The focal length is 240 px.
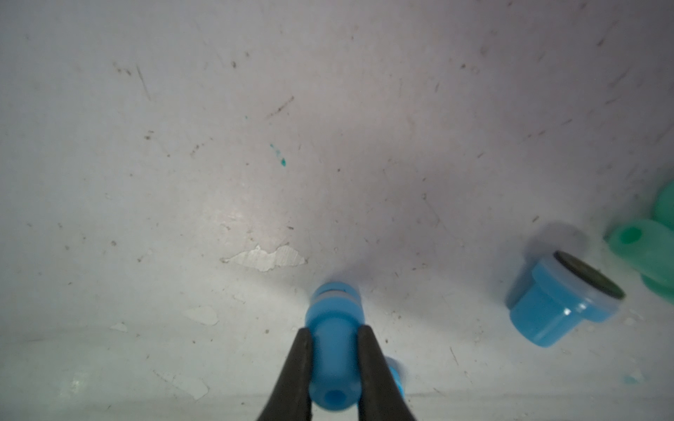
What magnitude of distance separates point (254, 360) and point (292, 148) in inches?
4.26

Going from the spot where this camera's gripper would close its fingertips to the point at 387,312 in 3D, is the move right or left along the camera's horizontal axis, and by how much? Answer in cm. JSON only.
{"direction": "right", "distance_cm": 2.7}

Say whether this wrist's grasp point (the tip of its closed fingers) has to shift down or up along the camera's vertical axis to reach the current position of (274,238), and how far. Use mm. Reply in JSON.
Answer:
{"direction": "up", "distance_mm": 36}

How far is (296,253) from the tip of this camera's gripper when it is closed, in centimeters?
3.8

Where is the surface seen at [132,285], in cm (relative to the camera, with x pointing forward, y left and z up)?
(11.8, 10.0, -3.7)

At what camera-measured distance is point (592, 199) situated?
103mm

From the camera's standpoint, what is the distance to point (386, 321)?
121mm

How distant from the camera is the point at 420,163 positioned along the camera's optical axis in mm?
100

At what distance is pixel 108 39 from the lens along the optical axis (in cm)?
9.0

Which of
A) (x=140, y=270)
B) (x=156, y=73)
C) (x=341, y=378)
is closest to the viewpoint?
(x=341, y=378)

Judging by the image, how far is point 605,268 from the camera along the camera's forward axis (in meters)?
0.111

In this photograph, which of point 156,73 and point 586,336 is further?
point 586,336

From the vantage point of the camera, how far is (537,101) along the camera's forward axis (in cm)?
9.3

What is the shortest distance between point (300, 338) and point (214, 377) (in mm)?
84

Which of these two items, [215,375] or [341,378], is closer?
[341,378]

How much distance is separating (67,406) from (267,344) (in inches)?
5.12

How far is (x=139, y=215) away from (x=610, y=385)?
0.839ft

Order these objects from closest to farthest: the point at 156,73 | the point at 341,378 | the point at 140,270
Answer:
the point at 341,378 < the point at 156,73 < the point at 140,270

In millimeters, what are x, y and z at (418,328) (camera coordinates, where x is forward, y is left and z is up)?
(121, -44, -59)

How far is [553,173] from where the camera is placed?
100 mm

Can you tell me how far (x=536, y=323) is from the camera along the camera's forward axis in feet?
0.350

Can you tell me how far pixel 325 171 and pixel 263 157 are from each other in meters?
0.027

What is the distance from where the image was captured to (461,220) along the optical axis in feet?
0.348

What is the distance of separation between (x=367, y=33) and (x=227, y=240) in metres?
0.100

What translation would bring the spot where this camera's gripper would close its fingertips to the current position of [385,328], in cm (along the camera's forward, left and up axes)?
(2.7, -2.6, -0.9)

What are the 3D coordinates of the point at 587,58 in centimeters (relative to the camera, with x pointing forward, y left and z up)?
(8.9, -9.7, 5.2)
